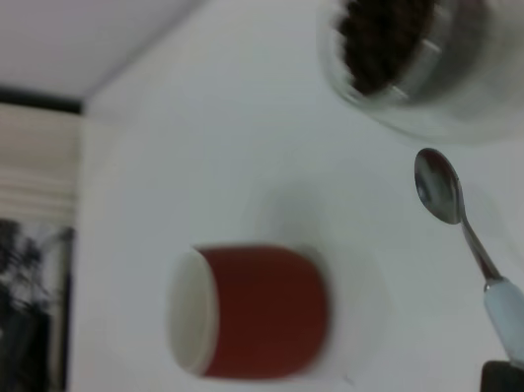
The photo places the red cup at a depth of 14.5 in.
Edge to edge, the red cup spans 4.2 in.
